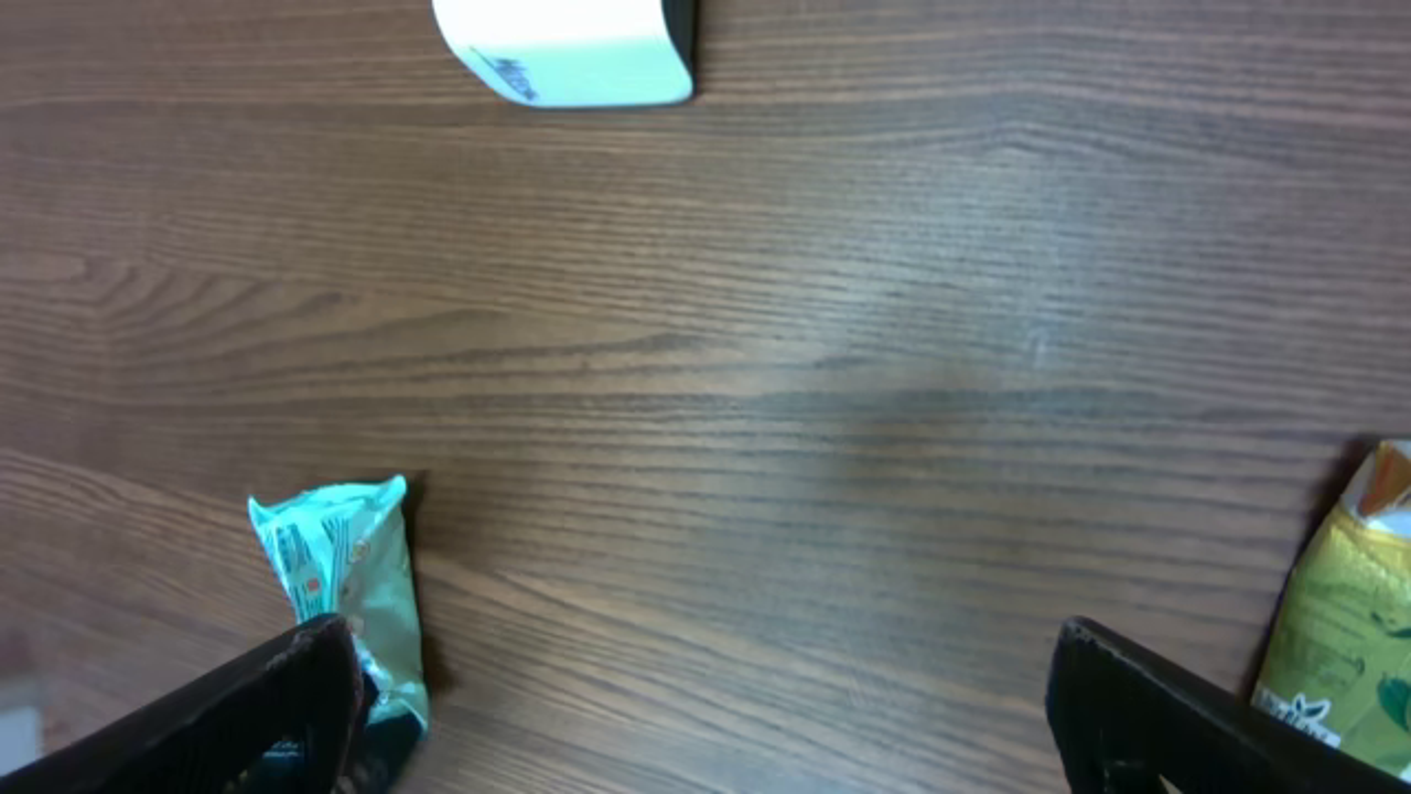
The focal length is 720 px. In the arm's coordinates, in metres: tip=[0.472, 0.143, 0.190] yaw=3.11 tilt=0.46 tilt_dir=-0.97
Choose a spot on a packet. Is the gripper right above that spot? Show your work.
Packet: pixel (1334, 676)
Where the gripper would land: (843, 453)
Offset right in the image ~ 0.149 m
Offset up in the image ~ -0.056 m
Image right, in the arm's axes = (cos(yaw), sin(yaw)) = (cos(3.11), sin(3.11)) = (-1.000, 0.032)
Image up, in the arm's axes = (-sin(yaw), cos(yaw)) = (-0.032, -1.000)
Move = offset right * image right + offset up * image up = 0.149 * (-1.000, 0.032) + (-0.056) * (-0.032, -1.000) = (-0.147, 0.061) m
Target = tip + move = (0.472, 0.143) + (-0.147, 0.061) = (0.325, 0.204) m
Distance to move = sqrt((-0.147)**2 + 0.061**2) = 0.159 m
Lined up (within 0.02 m)? 0.159 >= 0.02, so no
